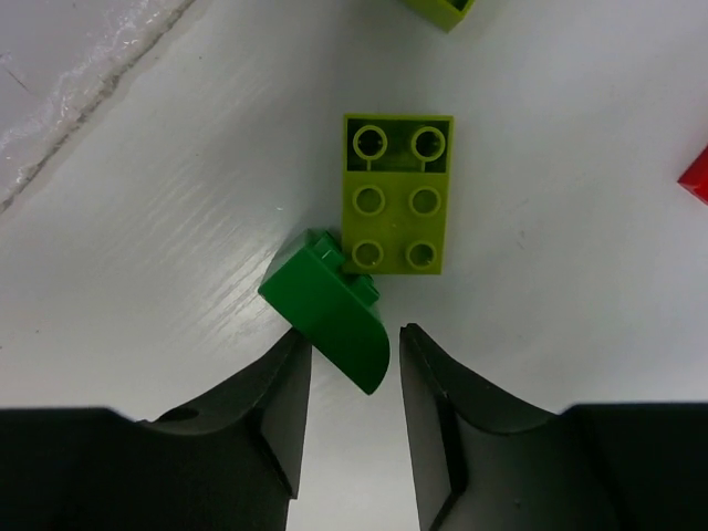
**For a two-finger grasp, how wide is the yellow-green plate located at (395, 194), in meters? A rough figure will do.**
about 0.03 meters

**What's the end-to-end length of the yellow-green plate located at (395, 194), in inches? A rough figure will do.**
about 2 inches

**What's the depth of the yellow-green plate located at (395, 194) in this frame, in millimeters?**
about 124 millimeters

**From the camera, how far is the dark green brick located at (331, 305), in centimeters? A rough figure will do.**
about 12 centimeters

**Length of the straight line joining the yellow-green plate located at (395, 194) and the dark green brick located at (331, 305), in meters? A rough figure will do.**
about 0.04 meters

